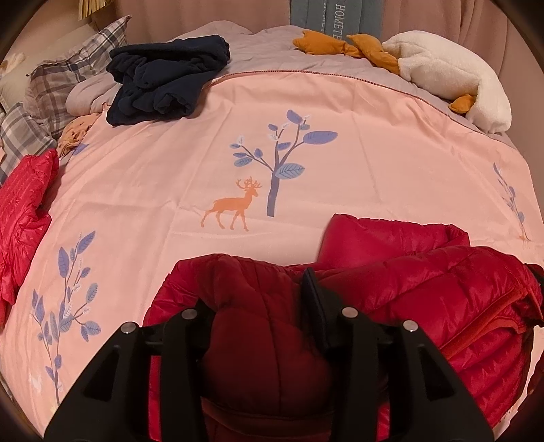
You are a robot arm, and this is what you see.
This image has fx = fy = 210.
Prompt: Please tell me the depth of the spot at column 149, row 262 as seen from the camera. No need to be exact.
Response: 20 centimeters

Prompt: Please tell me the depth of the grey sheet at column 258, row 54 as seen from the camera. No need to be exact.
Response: 46 centimeters

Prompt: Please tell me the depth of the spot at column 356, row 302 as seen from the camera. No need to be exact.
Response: 11 centimeters

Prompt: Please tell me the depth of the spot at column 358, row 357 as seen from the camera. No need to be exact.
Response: 5 centimeters

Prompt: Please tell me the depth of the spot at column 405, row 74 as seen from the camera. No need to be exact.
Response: 37 centimeters

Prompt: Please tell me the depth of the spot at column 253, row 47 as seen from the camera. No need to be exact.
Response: 51 centimeters

